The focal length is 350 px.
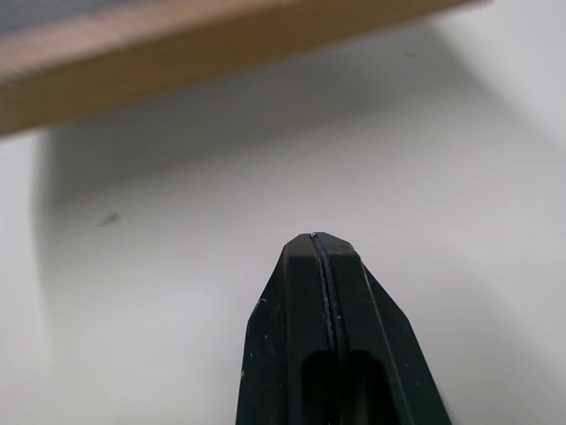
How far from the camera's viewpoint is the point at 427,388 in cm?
5.6

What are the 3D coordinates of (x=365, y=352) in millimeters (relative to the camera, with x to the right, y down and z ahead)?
(14, 23, 58)

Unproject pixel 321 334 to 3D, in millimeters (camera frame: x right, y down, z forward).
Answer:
(7, 21, 60)

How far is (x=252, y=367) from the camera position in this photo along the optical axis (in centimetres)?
5.9

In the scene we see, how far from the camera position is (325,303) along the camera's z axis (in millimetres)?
66

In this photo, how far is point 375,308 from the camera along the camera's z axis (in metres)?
0.064

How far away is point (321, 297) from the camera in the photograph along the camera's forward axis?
0.219 feet

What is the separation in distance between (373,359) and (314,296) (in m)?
0.015

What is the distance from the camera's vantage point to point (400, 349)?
0.200 ft

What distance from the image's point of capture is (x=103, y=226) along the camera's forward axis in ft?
0.489

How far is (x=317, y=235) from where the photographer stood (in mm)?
92

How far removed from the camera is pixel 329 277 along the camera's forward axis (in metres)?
0.071

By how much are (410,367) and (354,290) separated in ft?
0.052

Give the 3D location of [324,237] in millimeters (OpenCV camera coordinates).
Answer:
(12, 6, 88)
